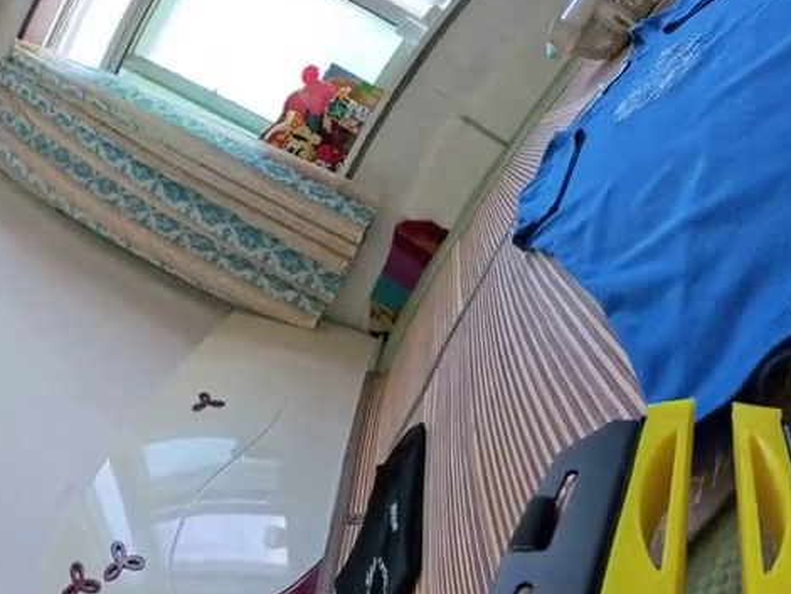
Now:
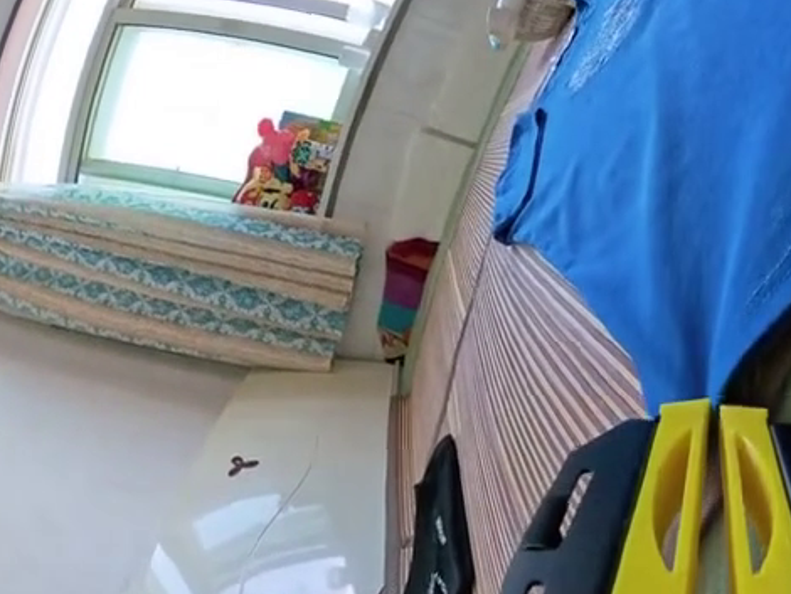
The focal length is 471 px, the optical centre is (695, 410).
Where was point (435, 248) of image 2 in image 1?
[444, 235]
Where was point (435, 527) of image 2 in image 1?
[388, 511]
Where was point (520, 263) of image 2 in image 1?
[531, 272]
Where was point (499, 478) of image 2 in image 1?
[467, 477]
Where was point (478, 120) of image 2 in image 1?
[515, 121]
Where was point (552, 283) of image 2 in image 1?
[560, 298]
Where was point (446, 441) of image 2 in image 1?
[417, 429]
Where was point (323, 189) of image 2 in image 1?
[350, 150]
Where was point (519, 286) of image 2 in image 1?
[525, 294]
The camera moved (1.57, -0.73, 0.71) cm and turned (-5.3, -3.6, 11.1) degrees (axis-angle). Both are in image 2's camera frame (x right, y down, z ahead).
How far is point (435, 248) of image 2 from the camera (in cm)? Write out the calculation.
In image 1: (444, 235)
Lens distortion: too large to triangulate
Estimated depth ≈ 246.0 cm
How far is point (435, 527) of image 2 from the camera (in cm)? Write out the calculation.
In image 1: (388, 511)
Lens distortion: too large to triangulate
Estimated depth ≈ 102.7 cm
